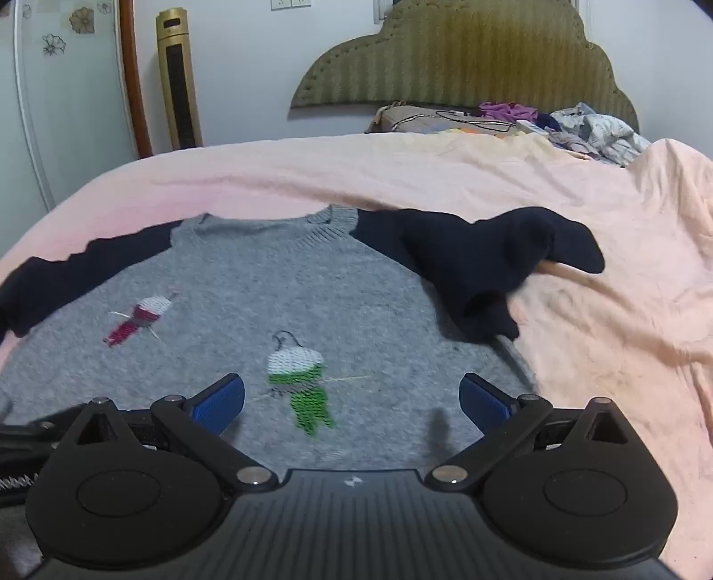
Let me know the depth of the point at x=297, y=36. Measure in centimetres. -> approx. 109 centimetres
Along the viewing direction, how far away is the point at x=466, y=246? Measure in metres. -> approx. 0.23 metres
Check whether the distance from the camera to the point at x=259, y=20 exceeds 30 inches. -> yes
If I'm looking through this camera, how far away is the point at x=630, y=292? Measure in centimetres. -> approx. 18 centimetres
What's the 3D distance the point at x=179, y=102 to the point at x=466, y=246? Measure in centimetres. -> approx. 131 centimetres
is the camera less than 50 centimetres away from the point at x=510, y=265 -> yes
